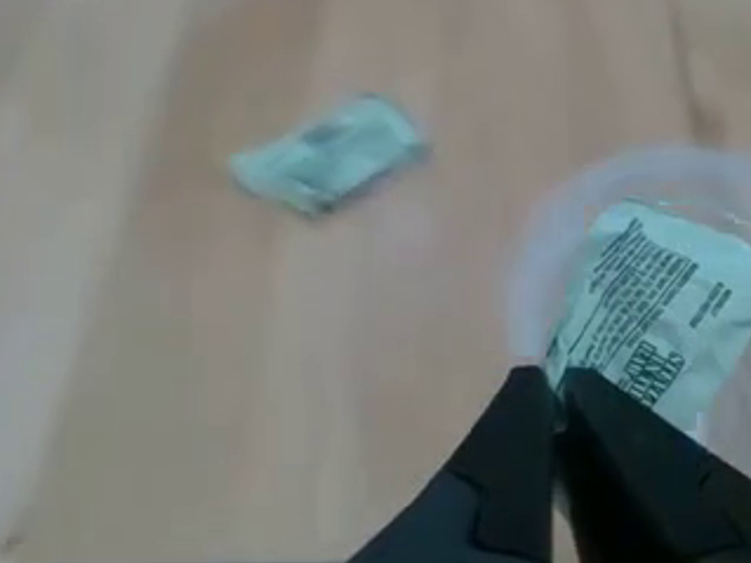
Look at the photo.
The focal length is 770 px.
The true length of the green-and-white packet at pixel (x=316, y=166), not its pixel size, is 2.2 in.
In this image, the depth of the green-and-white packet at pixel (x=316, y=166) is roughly 9.6 in.
